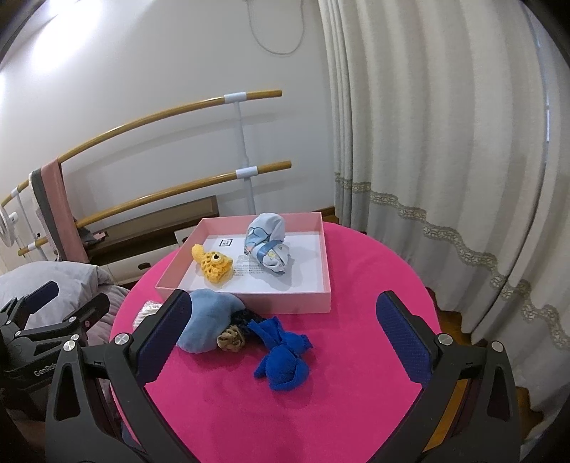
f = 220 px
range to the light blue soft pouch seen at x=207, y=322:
24.6 cm.
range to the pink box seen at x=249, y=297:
29.9 cm.
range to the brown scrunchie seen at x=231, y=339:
24.9 cm.
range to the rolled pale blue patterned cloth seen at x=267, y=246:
38.3 cm.
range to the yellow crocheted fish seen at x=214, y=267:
38.3 cm.
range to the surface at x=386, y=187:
122.6 cm.
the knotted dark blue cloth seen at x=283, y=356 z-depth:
21.7 cm.
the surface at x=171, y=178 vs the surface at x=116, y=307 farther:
The surface at x=171, y=178.
